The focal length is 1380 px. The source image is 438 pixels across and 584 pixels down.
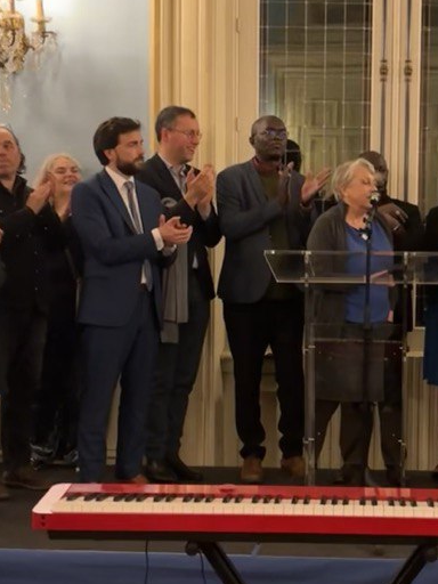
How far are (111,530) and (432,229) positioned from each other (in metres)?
3.28

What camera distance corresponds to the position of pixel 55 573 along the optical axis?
14.6ft

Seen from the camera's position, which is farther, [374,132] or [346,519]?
[374,132]

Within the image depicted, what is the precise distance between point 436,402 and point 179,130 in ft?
5.88

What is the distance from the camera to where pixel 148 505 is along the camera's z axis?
9.40 feet

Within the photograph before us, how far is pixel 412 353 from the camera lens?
6.39 m

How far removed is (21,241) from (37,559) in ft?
5.18

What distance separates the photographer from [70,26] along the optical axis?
6487 millimetres

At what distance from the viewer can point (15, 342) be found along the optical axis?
5689 mm

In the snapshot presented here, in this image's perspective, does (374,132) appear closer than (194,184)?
No

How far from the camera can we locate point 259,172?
5.76m

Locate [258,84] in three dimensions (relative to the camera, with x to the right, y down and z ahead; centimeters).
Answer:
(19, -99, 661)

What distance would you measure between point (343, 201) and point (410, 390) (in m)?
1.45

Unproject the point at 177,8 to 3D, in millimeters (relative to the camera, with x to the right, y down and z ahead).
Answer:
(-188, -1302, 6408)

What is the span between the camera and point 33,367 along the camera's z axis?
18.8ft

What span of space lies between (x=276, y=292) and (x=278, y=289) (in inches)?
0.7

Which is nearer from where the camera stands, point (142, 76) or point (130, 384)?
point (130, 384)

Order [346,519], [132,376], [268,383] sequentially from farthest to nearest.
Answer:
[268,383], [132,376], [346,519]

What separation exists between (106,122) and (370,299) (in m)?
1.36

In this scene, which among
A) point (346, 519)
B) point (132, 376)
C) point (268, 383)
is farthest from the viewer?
point (268, 383)

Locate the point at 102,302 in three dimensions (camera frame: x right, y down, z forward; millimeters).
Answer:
(-431, 41, 5182)

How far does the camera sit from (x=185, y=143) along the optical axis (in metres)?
5.59

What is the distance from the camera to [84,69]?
649cm
